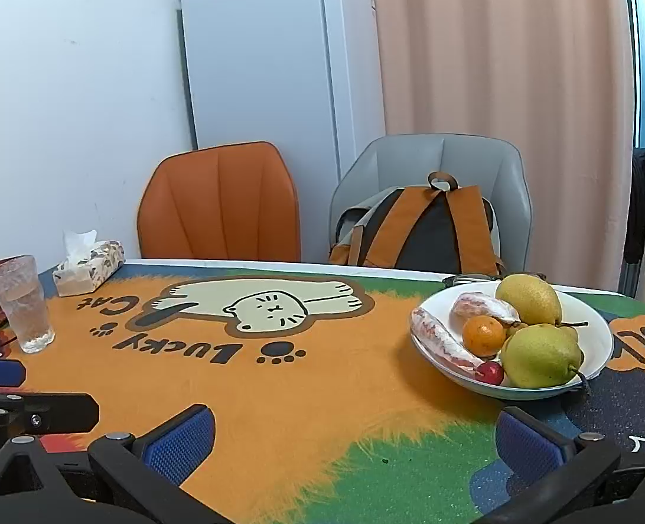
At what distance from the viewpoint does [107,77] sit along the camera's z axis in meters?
1.043

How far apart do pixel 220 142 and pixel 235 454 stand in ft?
3.863

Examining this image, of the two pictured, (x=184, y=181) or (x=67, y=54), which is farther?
(x=184, y=181)

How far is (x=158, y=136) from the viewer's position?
1257 millimetres

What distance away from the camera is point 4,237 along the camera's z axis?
798 mm

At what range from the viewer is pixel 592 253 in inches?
57.60

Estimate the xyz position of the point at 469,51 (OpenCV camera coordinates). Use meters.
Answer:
(0.512, -0.775, 1.401)

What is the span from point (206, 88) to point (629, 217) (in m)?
1.614

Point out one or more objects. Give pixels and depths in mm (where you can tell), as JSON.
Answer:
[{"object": "red cherry", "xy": [491, 373], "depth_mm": 353}, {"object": "drinking glass", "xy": [23, 303]}]

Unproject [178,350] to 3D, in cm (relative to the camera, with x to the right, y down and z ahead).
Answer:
(-17.4, 10.4, 50.4)

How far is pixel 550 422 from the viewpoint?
320mm

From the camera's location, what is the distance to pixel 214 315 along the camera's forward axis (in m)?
0.581

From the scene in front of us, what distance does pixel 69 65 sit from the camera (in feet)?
3.000

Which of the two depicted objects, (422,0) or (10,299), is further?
(422,0)

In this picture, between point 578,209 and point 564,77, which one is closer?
point 564,77

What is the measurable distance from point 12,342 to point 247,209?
79.7 cm

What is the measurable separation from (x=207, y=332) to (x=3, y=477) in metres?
0.482

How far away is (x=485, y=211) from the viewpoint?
2.722 feet
